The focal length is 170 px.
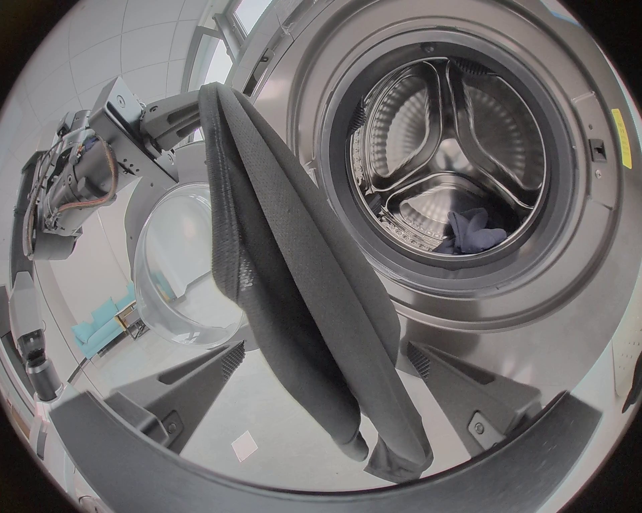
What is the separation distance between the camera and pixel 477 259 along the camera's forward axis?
202mm

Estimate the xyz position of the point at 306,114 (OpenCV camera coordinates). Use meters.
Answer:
(-0.024, -0.218, 0.220)

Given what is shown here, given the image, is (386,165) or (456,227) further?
(386,165)

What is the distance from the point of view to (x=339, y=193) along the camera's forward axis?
27.2cm

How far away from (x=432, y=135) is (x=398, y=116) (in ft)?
0.357

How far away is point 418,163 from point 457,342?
0.414m

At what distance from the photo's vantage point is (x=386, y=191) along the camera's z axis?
494 millimetres

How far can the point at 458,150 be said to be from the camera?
0.290 m

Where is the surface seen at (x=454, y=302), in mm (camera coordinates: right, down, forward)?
(196, 69, 214)

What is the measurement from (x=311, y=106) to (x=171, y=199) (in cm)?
27.2

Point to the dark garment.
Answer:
(300, 268)

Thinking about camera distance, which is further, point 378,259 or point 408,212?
point 408,212

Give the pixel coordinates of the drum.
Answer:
[454,146]

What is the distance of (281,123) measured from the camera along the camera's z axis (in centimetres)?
25.4

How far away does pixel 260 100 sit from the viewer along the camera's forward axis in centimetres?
24.7

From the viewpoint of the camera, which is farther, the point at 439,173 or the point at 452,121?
the point at 439,173

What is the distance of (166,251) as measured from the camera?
0.256m

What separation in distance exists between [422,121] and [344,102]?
0.284 m

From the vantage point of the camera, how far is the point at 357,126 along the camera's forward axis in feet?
0.752
